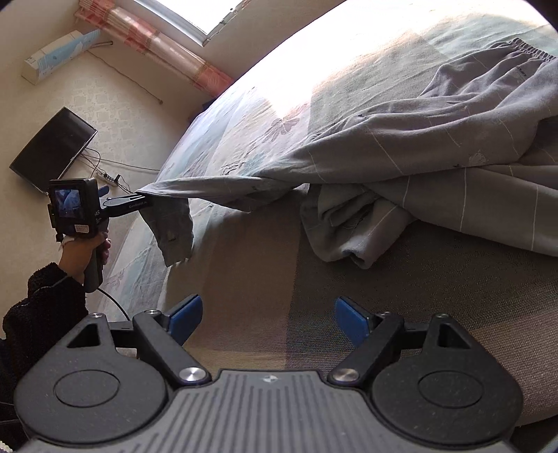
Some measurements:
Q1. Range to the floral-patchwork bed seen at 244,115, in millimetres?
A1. 677 mm.

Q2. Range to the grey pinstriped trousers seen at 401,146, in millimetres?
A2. 146 mm.

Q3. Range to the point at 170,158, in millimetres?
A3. 1462 mm.

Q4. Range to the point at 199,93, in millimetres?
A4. 2451 mm.

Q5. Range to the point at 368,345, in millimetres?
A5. 71 mm.

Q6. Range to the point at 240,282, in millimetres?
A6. 304 mm.

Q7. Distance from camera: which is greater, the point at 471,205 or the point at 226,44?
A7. The point at 226,44.

